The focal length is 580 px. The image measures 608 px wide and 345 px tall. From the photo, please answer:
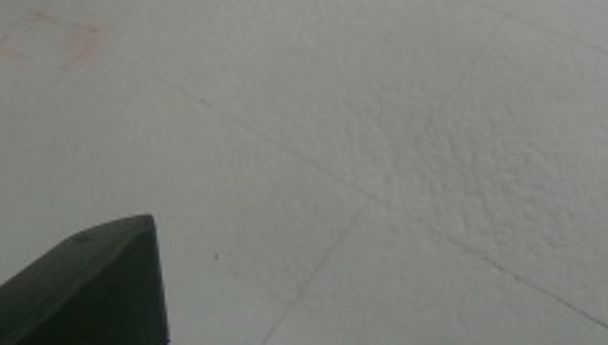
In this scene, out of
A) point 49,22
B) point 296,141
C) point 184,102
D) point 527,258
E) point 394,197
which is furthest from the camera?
point 49,22

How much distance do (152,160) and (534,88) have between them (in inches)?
5.65

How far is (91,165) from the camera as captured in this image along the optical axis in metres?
0.234

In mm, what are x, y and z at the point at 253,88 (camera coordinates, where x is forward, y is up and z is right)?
(232, 32, -19)

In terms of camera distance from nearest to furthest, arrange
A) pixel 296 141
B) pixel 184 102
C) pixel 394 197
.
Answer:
pixel 394 197, pixel 296 141, pixel 184 102

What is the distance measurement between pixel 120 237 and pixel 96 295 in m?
0.010

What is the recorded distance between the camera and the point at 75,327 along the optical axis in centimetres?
7.2

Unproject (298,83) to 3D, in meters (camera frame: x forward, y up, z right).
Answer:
(0.228, 0.034, -0.001)

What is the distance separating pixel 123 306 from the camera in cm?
8.1

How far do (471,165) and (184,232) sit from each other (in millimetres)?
102

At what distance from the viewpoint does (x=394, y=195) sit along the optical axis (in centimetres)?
19.3

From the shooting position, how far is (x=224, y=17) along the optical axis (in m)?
0.256

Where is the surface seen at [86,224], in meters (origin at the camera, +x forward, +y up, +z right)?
(0.220, -0.019, -0.077)

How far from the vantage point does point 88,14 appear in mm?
278

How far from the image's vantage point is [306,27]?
0.793 feet

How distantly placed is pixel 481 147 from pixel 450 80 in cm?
3.1

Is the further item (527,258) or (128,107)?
(128,107)

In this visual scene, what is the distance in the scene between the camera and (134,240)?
0.084 meters

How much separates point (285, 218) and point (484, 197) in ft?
0.221

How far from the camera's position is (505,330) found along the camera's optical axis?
0.162 meters

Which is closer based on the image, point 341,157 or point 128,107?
point 341,157

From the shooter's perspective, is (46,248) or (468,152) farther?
(46,248)

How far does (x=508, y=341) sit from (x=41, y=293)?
0.131 m
